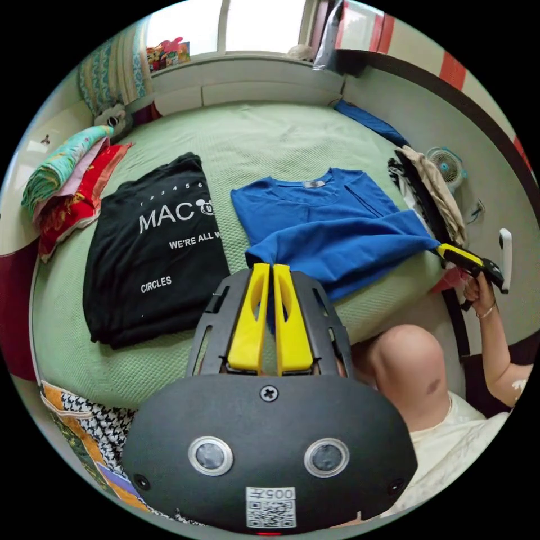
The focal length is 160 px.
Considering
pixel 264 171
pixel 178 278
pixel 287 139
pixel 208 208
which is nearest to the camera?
pixel 178 278

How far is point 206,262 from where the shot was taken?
276 millimetres

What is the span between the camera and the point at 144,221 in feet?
0.834

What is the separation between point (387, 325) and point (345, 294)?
0.181 m

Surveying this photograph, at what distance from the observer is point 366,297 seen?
0.973 feet

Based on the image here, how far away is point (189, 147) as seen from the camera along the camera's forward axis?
1.527 feet

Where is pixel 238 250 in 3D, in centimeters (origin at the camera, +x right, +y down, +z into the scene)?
(-7.0, -4.8, 31.3)

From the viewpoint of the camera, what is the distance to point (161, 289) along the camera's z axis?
238 mm

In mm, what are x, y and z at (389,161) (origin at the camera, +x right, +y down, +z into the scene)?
(461, -442, 424)

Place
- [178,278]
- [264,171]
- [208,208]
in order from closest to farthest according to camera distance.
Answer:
[178,278], [208,208], [264,171]

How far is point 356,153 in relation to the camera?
0.526 meters

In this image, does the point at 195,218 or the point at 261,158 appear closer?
the point at 195,218

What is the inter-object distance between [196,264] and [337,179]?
0.462 metres

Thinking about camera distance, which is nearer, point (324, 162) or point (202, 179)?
point (202, 179)

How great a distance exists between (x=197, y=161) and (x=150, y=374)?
19.71 inches

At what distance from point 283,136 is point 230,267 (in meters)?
0.631

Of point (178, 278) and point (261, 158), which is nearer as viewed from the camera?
point (178, 278)

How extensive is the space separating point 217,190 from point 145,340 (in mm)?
373

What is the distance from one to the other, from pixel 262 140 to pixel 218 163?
0.238 m

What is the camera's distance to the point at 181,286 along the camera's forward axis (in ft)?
0.823

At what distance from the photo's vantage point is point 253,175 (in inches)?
15.29

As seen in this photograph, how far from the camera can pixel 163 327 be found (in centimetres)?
22.7

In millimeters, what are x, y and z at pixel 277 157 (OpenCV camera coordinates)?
(14, -380, 437)
